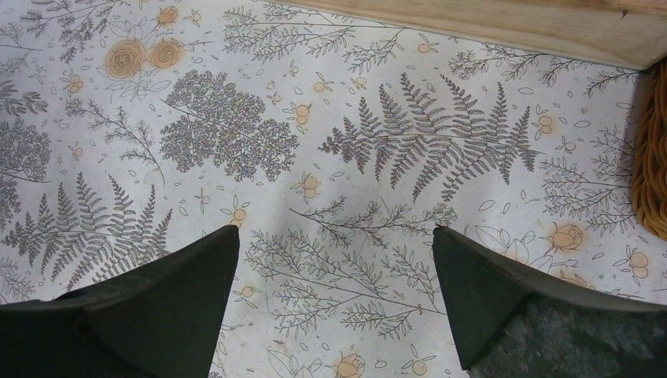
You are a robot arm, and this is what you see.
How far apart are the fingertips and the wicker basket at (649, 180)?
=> 20.8 cm.
